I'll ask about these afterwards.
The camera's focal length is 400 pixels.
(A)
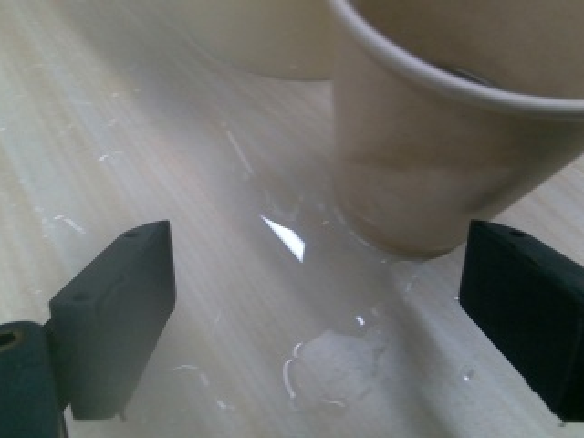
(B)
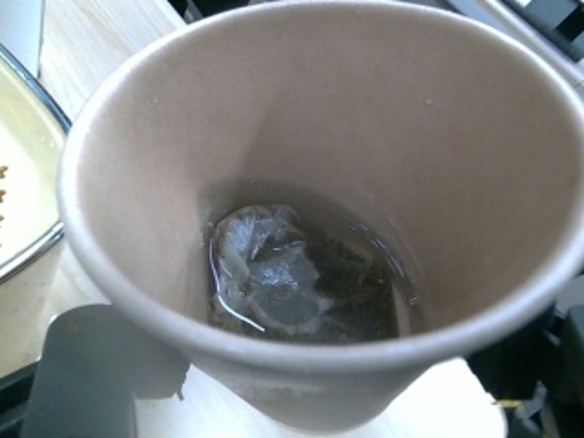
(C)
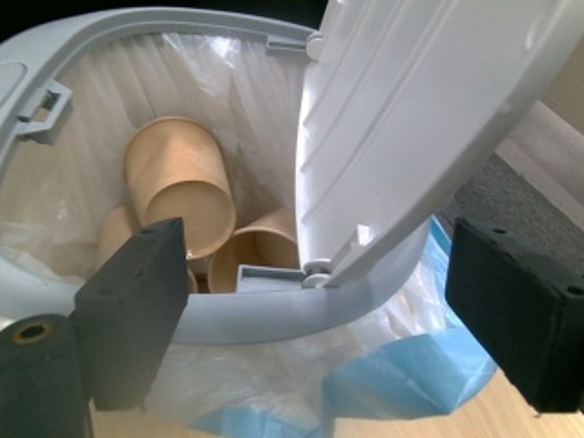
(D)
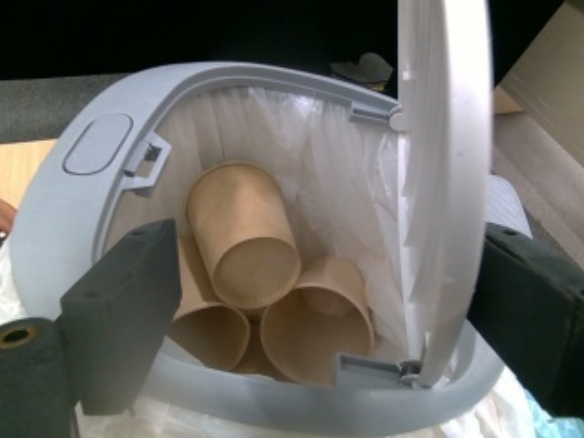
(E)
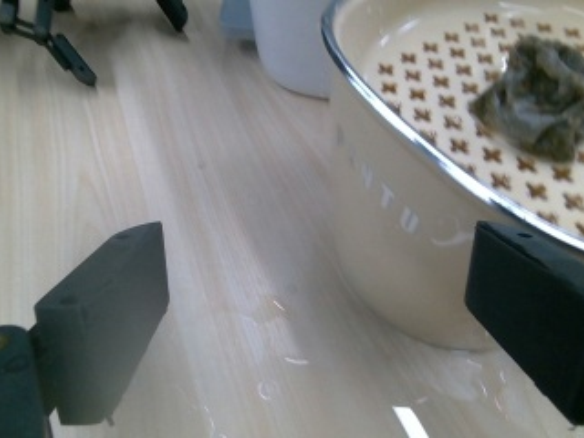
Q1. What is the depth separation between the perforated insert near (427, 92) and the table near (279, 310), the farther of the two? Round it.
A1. The front-to-back separation from the perforated insert near (427, 92) back to the table near (279, 310) is 0.06 m.

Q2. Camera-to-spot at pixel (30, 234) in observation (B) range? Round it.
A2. The camera depth at the spot at pixel (30, 234) in observation (B) is 0.13 m.

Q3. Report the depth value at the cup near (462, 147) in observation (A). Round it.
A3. Measured from the camera, the cup near (462, 147) in observation (A) is 0.07 m away.

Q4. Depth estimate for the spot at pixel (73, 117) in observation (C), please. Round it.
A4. The spot at pixel (73, 117) in observation (C) sits 0.23 m from the camera.

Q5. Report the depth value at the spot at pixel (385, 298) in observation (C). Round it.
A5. Along the camera's viewing axis, the spot at pixel (385, 298) in observation (C) is 0.14 m out.

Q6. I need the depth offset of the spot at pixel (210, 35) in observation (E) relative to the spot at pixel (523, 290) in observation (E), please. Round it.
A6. The distance from the camera to the spot at pixel (210, 35) in observation (E) minus the distance to the spot at pixel (523, 290) in observation (E) comes out to 0.28 m.

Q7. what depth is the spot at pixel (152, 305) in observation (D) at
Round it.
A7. In camera coordinates, the spot at pixel (152, 305) in observation (D) has a depth of 0.08 m.

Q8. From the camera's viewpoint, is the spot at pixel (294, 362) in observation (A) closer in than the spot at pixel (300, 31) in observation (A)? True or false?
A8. True.

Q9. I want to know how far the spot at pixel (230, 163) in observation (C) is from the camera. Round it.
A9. The range from the camera to the spot at pixel (230, 163) in observation (C) is 0.29 m.

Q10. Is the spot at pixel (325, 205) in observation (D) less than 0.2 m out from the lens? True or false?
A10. False.

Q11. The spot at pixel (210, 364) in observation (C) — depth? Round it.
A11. The spot at pixel (210, 364) in observation (C) sits 0.14 m from the camera.

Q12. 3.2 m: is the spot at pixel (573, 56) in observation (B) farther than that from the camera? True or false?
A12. False.

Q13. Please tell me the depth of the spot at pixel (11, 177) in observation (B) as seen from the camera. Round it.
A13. The distance from the camera to the spot at pixel (11, 177) in observation (B) is 0.14 m.

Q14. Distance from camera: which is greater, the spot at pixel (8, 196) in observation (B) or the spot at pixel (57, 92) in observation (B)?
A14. Of the spot at pixel (8, 196) in observation (B) and the spot at pixel (57, 92) in observation (B), the more distant from the viewpoint is the spot at pixel (57, 92) in observation (B).

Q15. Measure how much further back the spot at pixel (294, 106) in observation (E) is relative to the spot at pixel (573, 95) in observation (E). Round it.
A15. The distance from the camera to the spot at pixel (294, 106) in observation (E) exceeds that to the spot at pixel (573, 95) in observation (E) by 0.16 m.

